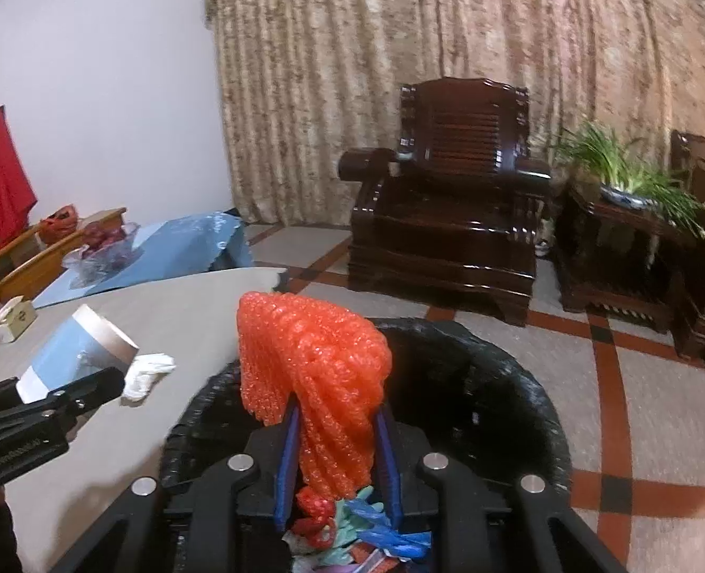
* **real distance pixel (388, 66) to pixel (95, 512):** 2.2 m
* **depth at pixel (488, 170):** 1.5 m
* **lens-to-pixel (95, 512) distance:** 0.2 m
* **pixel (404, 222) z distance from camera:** 1.2 m
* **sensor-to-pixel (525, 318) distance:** 1.1 m
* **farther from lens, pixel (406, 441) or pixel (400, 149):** pixel (400, 149)
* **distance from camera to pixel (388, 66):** 1.6 m
